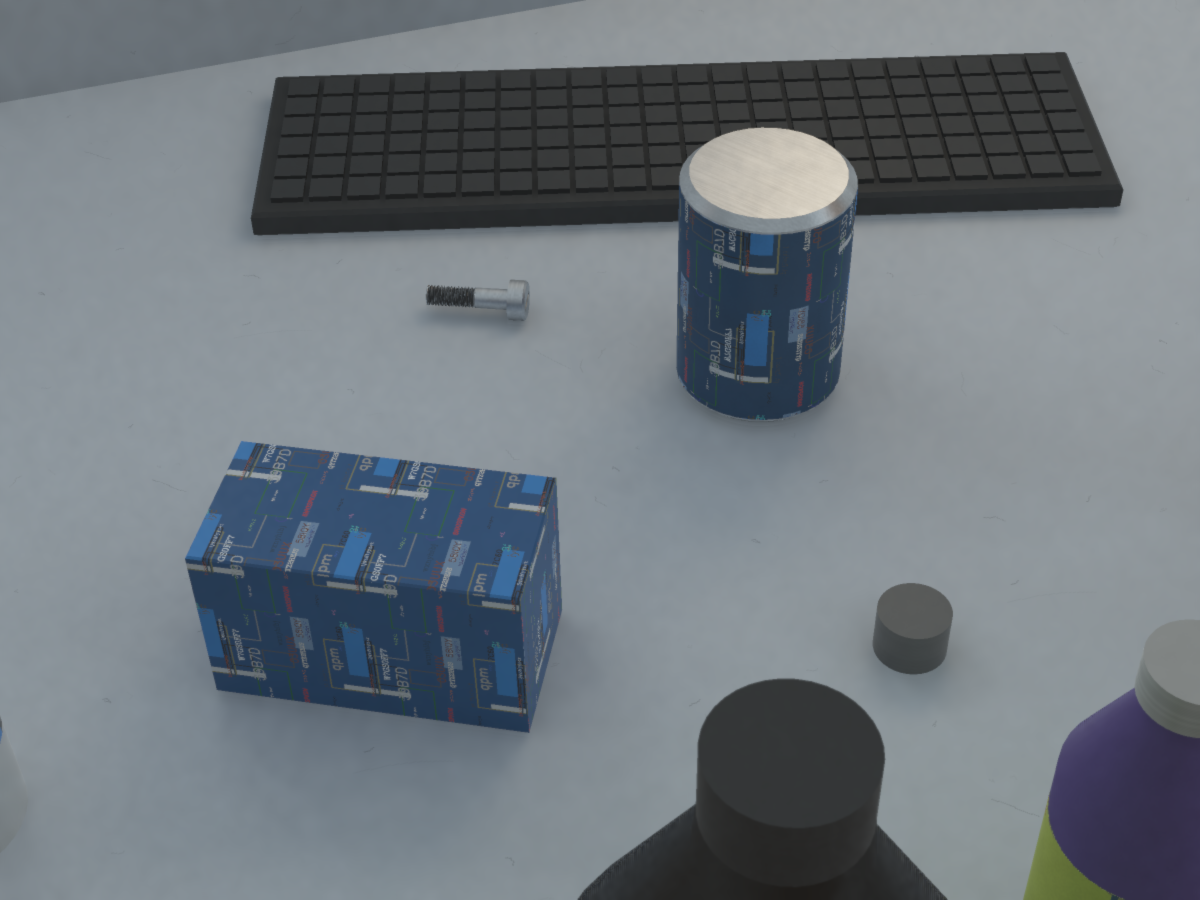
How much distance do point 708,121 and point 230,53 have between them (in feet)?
0.922

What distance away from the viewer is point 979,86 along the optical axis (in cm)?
98.4

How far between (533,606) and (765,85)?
0.421 meters

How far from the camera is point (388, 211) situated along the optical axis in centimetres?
91.7

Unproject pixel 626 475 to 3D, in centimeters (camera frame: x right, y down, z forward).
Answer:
(1.1, 1.1, 79.4)

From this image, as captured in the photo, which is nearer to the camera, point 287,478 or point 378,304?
point 287,478

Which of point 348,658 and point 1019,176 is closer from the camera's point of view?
point 348,658

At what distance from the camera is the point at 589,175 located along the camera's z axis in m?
0.930

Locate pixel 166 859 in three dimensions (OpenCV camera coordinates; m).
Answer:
(-0.153, 0.145, 0.654)

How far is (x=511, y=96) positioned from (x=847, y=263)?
10.88 inches

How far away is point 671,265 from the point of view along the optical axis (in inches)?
35.52

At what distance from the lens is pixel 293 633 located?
26.67 inches

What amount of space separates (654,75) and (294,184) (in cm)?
20.7

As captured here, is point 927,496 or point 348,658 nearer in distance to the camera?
point 348,658

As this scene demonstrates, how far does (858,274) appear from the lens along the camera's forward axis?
0.895 m

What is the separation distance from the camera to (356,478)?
27.07 inches

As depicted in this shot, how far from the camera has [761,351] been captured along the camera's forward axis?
785 mm
